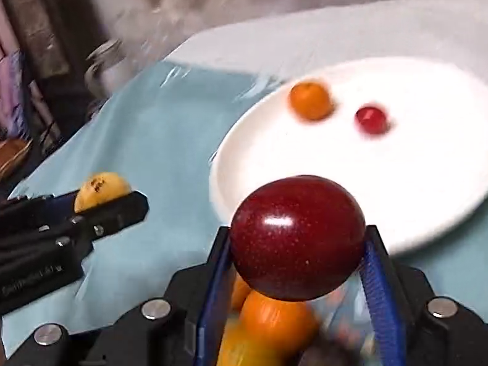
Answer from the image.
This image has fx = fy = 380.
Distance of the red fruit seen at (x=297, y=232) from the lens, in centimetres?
About 10.4 centimetres.

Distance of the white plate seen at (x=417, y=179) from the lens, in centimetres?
About 28.9 centimetres.

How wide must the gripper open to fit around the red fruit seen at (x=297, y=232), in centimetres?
I'd put it at 4.0 centimetres.

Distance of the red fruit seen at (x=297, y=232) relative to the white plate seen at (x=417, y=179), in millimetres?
Estimated: 207 millimetres.

